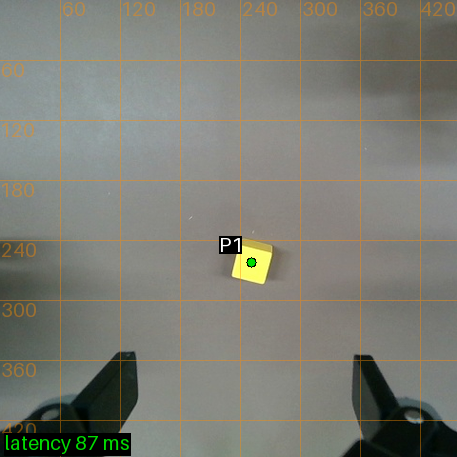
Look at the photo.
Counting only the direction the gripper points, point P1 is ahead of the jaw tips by 37.2 centimeters.
